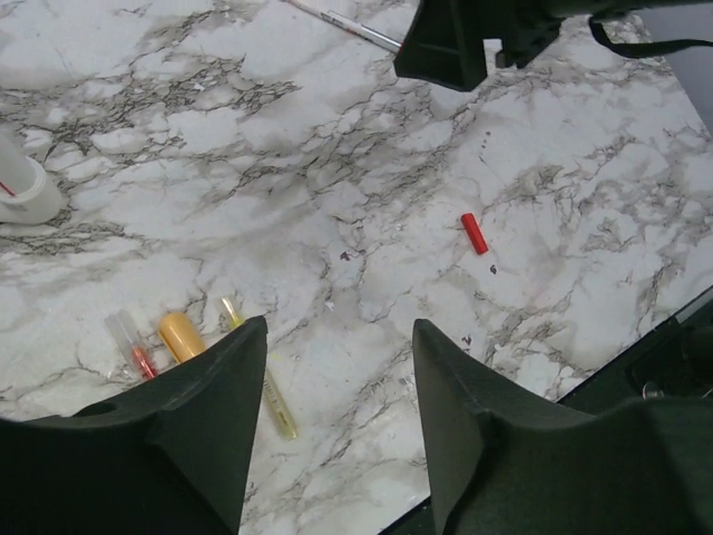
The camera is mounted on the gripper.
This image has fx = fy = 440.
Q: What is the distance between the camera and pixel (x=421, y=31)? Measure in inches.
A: I'd estimate 11.0 in.
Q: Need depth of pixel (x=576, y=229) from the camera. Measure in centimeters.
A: Around 48.1 cm.
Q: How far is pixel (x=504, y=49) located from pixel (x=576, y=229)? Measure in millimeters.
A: It comes to 291 mm.
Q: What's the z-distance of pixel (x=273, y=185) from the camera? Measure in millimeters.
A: Looks like 379 mm.
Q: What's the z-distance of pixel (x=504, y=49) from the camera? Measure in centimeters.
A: Maybe 24.9 cm.
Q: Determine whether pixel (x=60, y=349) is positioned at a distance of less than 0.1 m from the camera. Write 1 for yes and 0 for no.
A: 0
